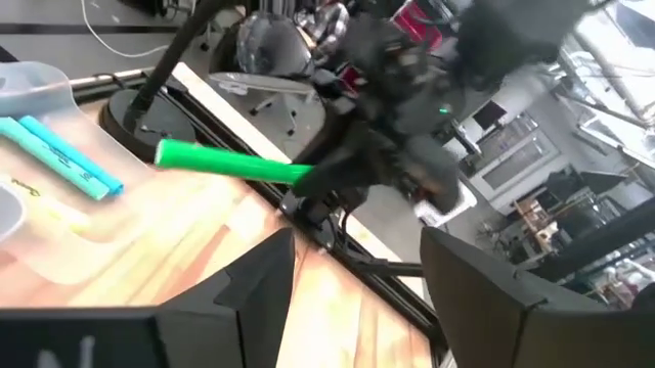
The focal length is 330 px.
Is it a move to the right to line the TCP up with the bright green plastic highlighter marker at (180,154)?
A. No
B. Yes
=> A
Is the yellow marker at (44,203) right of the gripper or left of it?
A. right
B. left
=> B
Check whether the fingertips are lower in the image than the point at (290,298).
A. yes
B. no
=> B
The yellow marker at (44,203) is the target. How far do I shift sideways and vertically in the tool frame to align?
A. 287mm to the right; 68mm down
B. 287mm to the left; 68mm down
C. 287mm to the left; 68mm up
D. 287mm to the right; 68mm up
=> B
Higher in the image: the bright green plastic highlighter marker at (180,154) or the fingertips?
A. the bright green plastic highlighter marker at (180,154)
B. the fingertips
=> A
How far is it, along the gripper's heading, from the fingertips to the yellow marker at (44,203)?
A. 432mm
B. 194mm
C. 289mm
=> B
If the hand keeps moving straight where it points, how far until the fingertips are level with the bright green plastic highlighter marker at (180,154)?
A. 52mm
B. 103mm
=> B
